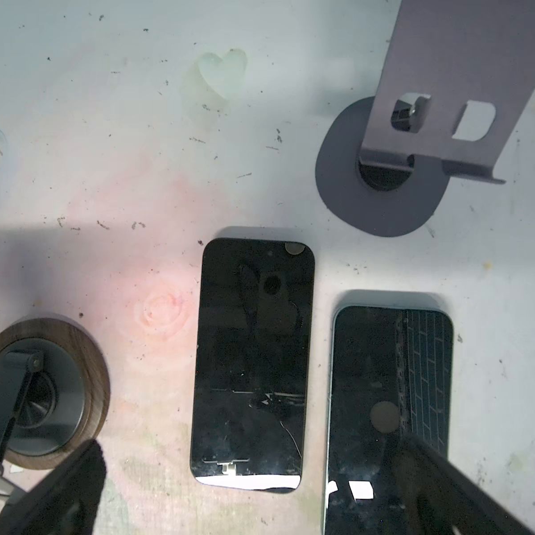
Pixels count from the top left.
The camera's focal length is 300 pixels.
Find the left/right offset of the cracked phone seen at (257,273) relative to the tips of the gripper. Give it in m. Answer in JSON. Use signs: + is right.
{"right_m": 0.009}
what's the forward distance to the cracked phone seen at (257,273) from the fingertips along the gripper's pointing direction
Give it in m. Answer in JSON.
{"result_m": 0.113}
